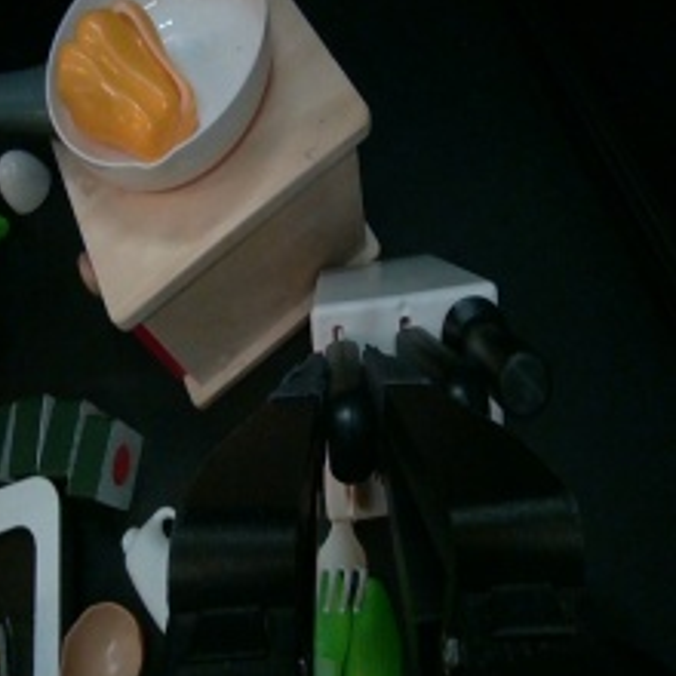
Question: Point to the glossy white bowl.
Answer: <216, 32>

